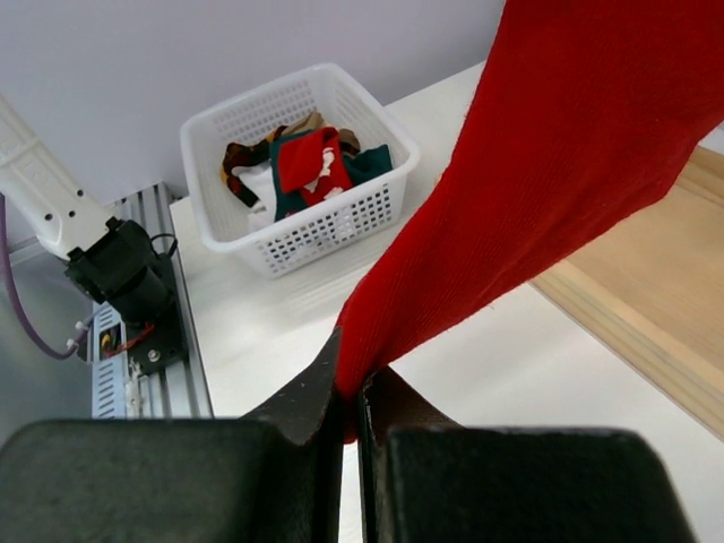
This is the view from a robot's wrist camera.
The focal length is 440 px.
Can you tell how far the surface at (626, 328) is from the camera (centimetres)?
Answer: 36.7 cm
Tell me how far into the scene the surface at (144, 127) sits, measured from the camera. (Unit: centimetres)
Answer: 71.9 cm
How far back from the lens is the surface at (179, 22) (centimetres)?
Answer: 64.6 cm
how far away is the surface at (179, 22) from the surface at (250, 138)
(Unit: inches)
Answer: 7.5 in
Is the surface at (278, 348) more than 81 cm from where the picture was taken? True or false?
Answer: false
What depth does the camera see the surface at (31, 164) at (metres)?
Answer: 0.379 m
